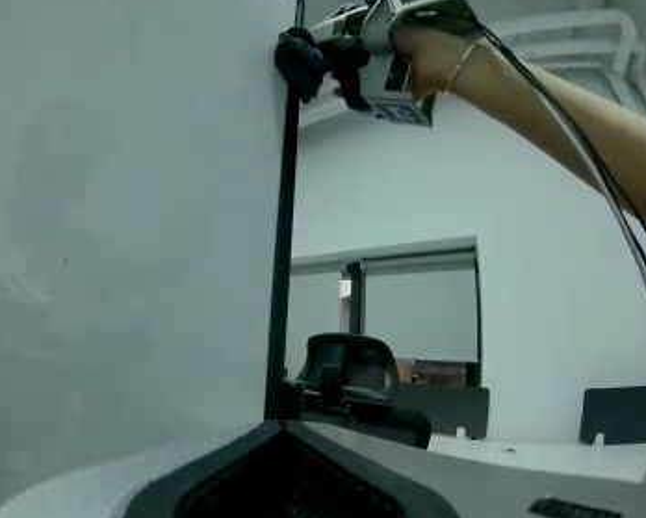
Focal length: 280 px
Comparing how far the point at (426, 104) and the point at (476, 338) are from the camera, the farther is the point at (476, 338).
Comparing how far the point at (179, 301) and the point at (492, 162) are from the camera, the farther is the point at (492, 162).
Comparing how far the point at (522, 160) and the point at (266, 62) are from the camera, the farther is the point at (522, 160).
